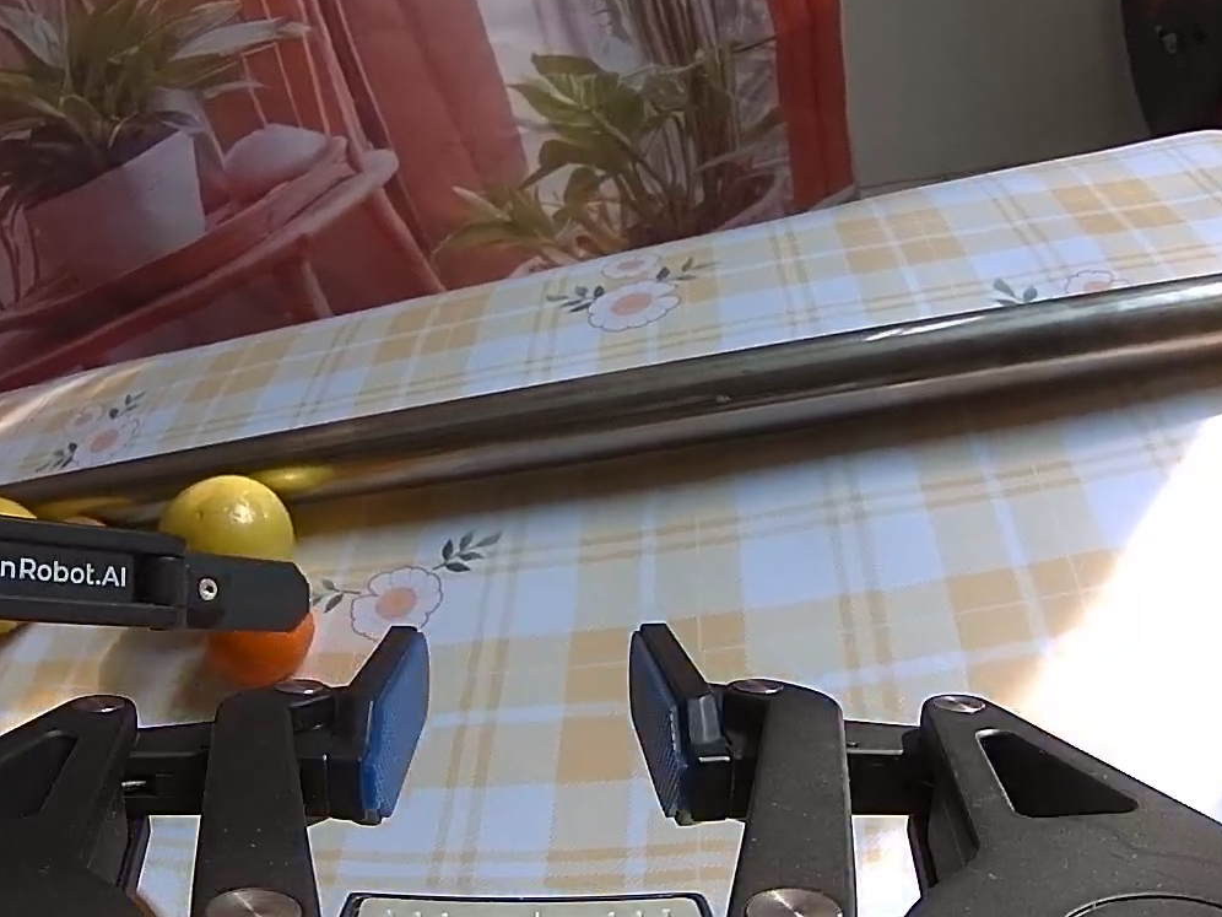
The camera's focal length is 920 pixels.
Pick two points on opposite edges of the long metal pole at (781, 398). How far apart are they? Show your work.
Physical size ≈ 2.6 cm
Opposite edges: (773, 345), (787, 430)
Size in the image = √((787 - 773)² + (430 - 345)²) = 86 px
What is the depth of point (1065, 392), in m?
0.258
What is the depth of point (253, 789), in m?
0.077
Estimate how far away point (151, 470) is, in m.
0.337
